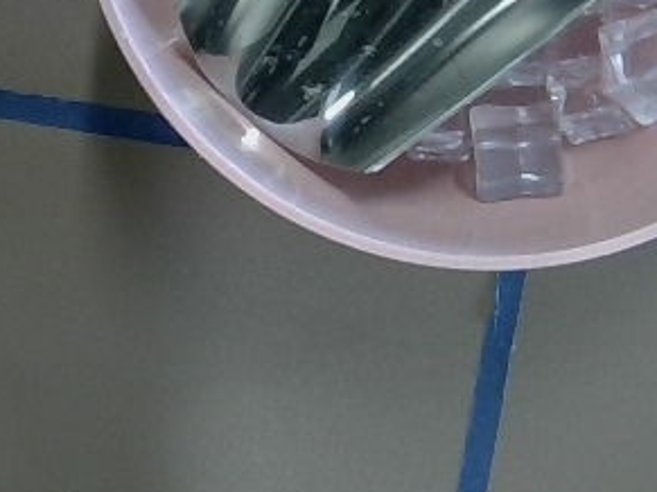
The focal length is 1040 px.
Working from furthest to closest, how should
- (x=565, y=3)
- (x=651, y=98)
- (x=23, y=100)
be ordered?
(x=23, y=100) > (x=651, y=98) > (x=565, y=3)

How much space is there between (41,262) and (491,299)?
152 mm

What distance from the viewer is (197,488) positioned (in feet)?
1.19

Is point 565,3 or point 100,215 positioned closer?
point 565,3

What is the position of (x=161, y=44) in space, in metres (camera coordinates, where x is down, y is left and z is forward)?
(-0.052, 0.043, 0.262)

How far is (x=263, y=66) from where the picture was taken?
28.4 centimetres

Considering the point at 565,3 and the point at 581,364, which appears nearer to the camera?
the point at 565,3

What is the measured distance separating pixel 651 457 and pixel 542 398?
42 millimetres

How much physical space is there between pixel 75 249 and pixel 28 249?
0.053ft

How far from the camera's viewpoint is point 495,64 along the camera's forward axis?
278 millimetres

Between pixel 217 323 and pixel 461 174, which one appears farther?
pixel 217 323

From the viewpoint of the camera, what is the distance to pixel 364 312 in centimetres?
35.8

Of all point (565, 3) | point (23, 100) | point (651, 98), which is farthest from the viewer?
point (23, 100)

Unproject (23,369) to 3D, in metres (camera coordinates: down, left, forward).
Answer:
(0.042, 0.104, 0.353)

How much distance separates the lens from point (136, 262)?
351 mm

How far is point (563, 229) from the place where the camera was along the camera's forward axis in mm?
278

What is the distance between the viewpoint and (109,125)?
1.130 ft

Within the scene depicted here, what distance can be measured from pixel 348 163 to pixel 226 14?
0.05 meters

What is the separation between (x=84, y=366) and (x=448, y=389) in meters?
0.12

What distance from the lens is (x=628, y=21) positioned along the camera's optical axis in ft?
0.99

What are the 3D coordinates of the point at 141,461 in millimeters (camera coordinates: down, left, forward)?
(74, 64, 360)

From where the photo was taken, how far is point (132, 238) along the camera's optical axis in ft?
1.15
